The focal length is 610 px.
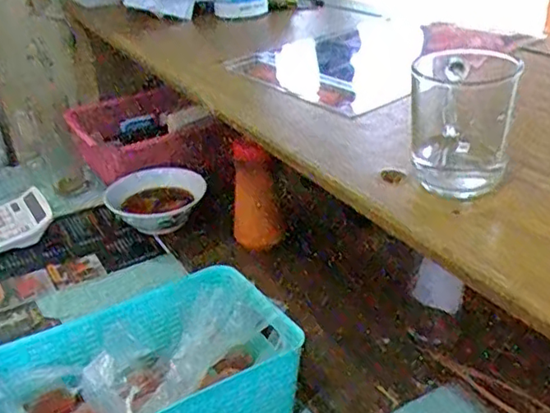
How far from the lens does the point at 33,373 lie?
1.925 ft

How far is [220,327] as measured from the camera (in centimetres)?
62.5

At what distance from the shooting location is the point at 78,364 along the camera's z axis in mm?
603

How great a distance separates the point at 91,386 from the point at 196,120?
0.62m

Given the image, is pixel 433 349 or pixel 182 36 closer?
pixel 433 349

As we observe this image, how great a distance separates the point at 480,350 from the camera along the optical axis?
2.286ft

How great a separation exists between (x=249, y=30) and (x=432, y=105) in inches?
30.76

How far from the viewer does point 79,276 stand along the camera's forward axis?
2.951 ft

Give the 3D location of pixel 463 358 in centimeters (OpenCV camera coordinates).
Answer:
(21.2, 17.1, 69.2)

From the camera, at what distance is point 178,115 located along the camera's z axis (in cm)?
108.7

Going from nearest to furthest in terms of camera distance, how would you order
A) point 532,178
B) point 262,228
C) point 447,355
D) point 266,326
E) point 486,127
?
point 486,127 → point 266,326 → point 447,355 → point 532,178 → point 262,228

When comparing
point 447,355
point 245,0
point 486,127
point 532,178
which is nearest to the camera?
point 486,127

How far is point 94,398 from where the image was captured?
59.0 centimetres

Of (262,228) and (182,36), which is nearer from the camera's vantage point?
(262,228)

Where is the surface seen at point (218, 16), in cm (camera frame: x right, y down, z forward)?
(-10.3, -34.4, 109.7)

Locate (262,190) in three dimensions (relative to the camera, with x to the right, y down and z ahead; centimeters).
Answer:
(-2.0, -2.5, 96.6)

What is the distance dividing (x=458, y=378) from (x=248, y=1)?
75.6cm

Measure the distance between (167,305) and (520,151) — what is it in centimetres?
51.1

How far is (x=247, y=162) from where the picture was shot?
3.047 feet

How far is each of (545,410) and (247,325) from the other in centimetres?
31.8

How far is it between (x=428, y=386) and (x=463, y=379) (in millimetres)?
40

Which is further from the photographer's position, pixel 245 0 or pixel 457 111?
pixel 245 0

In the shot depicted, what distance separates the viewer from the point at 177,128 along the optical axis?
1.11m
